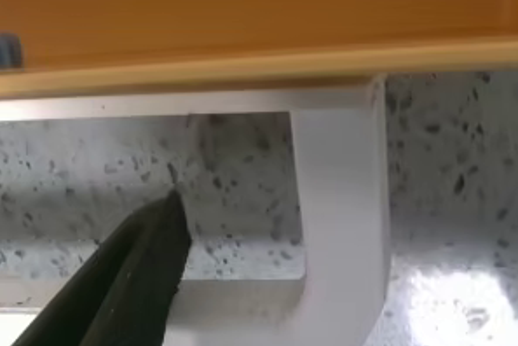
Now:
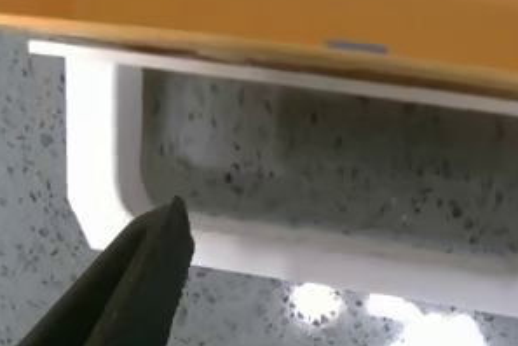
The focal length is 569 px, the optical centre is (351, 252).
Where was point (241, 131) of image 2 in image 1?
out of view
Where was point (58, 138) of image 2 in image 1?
out of view
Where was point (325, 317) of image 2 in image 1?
out of view
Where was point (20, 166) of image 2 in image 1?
out of view
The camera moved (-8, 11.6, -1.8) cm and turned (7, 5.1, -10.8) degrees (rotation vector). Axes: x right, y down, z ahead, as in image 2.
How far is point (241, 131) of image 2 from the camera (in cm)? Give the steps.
Match in image 1: out of view, so can't triangulate
Estimated depth ≈ 18.5 cm
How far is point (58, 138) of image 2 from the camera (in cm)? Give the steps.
Match in image 1: out of view, so can't triangulate
Estimated depth ≈ 19.2 cm
